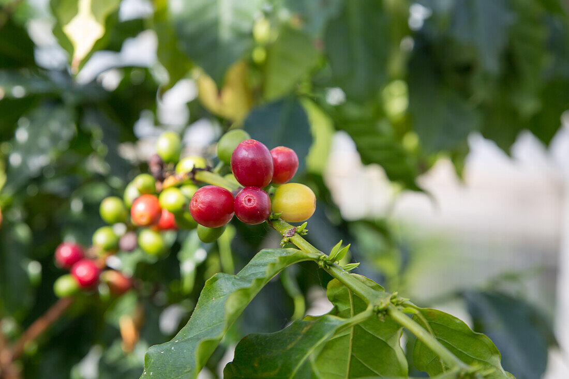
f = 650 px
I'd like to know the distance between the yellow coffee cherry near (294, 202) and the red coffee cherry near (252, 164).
0.7 inches
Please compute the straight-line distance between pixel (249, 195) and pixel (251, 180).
0.3 inches
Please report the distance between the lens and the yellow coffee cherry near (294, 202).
8.0 inches
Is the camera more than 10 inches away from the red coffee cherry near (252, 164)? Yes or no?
No
